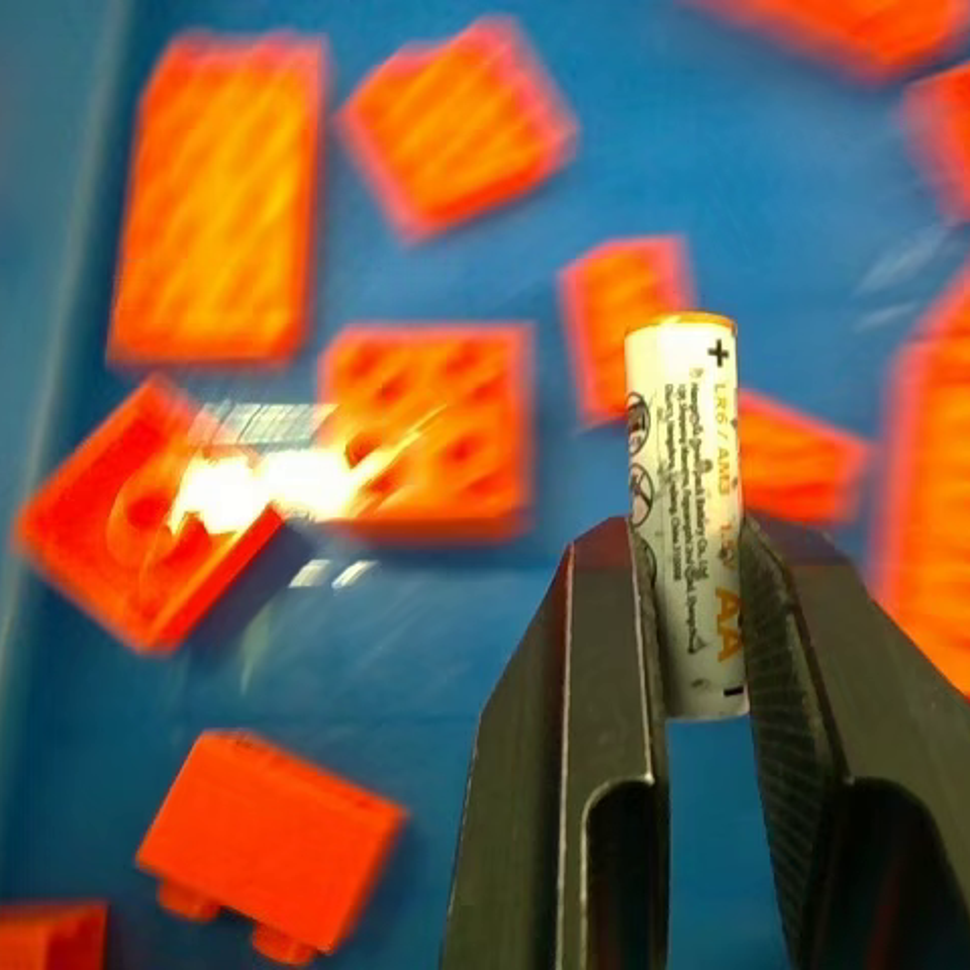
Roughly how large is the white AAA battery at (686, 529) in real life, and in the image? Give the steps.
Physical span ≈ 4.8 cm
Opposite edges: (679, 314), (694, 718)
Span in pixels = √((694 - 679)² + (718 - 314)²) = 404 px
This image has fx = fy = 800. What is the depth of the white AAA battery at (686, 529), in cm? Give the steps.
Distance from the camera = focal length × physical span / span in pixels = 800 × 4.8 / 404 = 9.5 cm
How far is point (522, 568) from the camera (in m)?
0.140
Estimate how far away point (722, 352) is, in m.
0.098
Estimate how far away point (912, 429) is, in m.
0.149
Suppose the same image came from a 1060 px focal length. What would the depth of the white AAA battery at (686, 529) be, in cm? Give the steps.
Distance from the camera = focal length × physical span / span in pixels = 1060 × 4.8 / 404 = 12.6 cm
